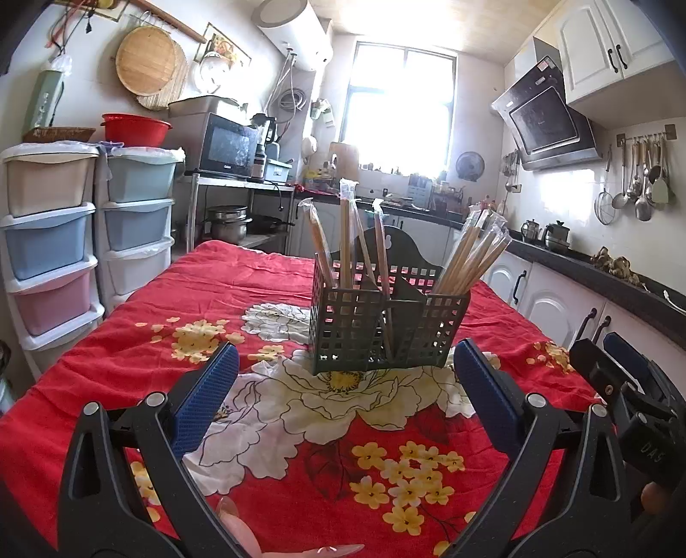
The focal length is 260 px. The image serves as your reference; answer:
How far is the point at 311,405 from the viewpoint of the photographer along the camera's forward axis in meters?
0.224

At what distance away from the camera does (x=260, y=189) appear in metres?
2.002

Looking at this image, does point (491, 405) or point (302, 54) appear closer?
point (491, 405)

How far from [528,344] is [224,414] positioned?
46.5cm

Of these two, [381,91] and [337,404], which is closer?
[337,404]

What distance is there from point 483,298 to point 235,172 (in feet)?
3.825

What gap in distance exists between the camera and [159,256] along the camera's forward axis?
32.32 inches

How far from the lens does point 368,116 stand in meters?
2.373

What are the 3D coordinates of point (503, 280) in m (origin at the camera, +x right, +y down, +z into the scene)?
(0.671, 0.026, 0.956)

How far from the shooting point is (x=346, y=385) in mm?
256

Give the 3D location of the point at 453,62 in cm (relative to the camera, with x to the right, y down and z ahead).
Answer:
(123.5, -234.6, 204.0)

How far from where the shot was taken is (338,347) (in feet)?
0.885

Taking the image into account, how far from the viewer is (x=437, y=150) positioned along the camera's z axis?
2334 millimetres

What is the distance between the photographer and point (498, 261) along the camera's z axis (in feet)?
3.375

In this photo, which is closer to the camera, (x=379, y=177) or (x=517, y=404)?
(x=517, y=404)

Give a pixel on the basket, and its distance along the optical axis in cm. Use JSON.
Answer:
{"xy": [386, 318], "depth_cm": 27.1}

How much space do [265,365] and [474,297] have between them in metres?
0.524

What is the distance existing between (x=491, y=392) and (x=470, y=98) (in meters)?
3.018
